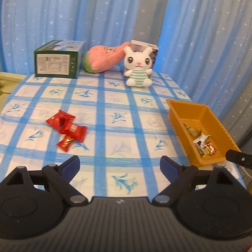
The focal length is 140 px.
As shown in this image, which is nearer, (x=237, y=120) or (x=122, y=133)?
(x=122, y=133)

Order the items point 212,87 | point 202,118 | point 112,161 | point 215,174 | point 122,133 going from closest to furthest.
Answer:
point 215,174
point 112,161
point 122,133
point 202,118
point 212,87

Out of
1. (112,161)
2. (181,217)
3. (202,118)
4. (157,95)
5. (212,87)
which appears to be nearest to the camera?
(181,217)

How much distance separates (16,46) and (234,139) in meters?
2.10

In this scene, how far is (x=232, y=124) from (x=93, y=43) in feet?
4.32

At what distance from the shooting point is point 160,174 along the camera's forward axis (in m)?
0.34

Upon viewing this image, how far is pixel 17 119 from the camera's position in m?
0.34

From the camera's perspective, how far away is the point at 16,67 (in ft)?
3.02

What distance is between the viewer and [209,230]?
3.7 centimetres

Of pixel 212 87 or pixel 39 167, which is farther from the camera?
pixel 212 87

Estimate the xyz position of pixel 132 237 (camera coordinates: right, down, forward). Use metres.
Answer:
(0.003, 0.039, 0.040)

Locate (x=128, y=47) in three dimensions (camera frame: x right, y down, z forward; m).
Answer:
(0.015, -0.347, 0.580)

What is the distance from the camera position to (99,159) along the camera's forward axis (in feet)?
1.09

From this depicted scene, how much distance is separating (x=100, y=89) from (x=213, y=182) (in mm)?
539

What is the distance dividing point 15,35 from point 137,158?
127.0 cm

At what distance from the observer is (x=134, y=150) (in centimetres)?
37.6

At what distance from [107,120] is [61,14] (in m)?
0.78

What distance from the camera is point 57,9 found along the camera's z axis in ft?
2.00

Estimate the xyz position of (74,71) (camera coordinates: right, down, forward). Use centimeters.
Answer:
(-21.9, -23.0, 55.6)

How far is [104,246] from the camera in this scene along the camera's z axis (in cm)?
3.6

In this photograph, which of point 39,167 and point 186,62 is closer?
point 39,167

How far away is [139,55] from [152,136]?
0.35 metres

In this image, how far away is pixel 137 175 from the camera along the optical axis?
32.1 centimetres
